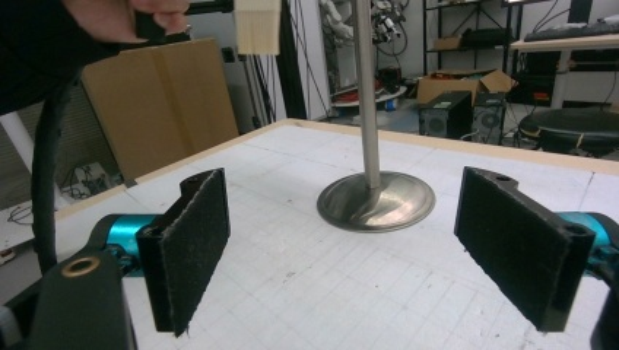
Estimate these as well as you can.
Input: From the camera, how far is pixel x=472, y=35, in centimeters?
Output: about 292.2 centimeters
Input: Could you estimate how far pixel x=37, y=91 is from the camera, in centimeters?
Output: about 28.7 centimeters
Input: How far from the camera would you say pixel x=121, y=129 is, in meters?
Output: about 1.692 meters
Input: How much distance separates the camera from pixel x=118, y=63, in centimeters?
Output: about 164.3 centimeters
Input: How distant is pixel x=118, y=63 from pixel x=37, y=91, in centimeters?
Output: about 162.7 centimeters
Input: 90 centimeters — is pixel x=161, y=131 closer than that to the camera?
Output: no
